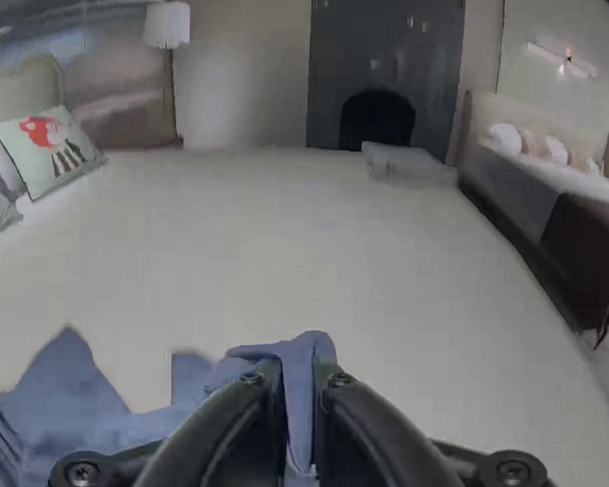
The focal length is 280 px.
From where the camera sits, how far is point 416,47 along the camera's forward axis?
208.6cm

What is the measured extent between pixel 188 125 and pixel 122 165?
74.23 inches

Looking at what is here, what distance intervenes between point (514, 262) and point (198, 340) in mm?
629

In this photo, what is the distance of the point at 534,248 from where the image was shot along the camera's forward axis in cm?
139.2

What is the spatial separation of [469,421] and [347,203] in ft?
1.857

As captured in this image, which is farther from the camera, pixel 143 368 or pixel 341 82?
pixel 341 82

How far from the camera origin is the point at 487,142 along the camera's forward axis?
6.827 feet

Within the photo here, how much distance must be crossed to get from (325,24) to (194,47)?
1.269 m

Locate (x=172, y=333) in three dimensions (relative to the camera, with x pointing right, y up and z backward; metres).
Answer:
(-0.178, -0.122, -0.346)

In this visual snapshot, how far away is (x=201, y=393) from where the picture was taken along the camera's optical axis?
270 millimetres

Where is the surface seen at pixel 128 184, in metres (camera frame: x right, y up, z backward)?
(-0.583, 0.192, -0.813)

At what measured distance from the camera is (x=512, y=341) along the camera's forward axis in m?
0.343

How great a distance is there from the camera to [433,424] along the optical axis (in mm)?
254

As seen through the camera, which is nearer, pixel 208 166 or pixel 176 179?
pixel 176 179

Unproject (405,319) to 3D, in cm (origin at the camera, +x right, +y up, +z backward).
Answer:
(14.7, -11.1, -38.9)

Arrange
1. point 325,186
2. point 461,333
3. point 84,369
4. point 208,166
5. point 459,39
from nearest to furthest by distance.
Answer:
point 84,369 < point 461,333 < point 325,186 < point 208,166 < point 459,39

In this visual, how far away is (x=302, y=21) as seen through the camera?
205.5 centimetres

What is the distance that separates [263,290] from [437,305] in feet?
0.901

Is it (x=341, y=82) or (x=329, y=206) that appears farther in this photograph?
(x=341, y=82)

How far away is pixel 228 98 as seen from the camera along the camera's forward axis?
8.085ft

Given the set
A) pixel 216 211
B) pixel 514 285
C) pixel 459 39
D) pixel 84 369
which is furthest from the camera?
pixel 459 39

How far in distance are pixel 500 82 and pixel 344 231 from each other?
286.8 cm

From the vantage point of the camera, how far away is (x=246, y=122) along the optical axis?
259.0 cm
